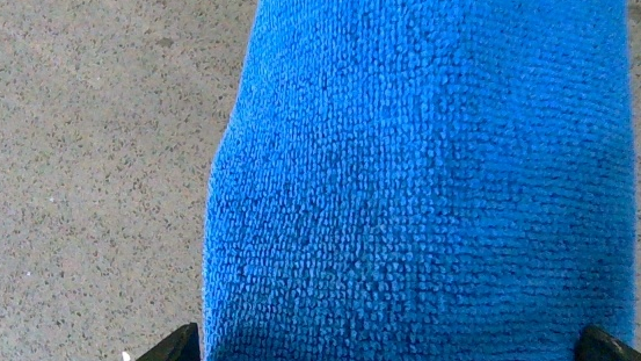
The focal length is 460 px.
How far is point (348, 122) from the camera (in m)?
0.099
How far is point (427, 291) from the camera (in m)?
0.087
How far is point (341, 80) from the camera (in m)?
0.103
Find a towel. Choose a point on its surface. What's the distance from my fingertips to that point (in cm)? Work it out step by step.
Where the fingertips would meet: at (380, 343), depth ~ 10.2 cm
Towel: at (422, 228), depth ~ 8.9 cm
Ahead = object depth - fingertip depth = 8.9 - 10.2 = -1.3 cm
Right of the fingertips ~ 0.7 cm
Down from the fingertips ~ -2.5 cm
Total distance = sqrt(ahead**2 + right**2 + down**2) = sqrt((-1.3)**2 + 0.7**2 + (-2.5)**2) = 2.9 cm
